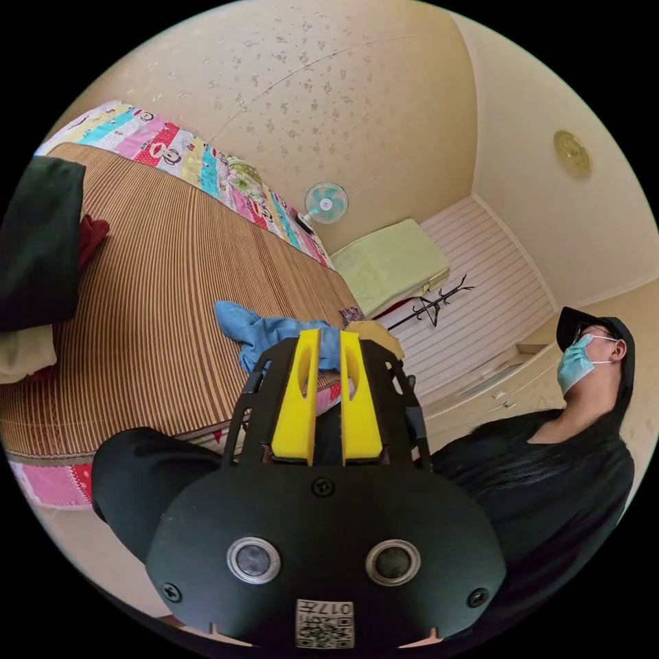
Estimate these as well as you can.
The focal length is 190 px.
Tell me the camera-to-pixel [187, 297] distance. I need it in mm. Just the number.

358

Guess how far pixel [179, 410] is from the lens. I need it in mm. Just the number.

246

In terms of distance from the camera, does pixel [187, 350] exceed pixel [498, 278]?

No.

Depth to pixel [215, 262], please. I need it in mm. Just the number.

486

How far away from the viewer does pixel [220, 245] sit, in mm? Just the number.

537

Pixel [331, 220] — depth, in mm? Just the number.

1528

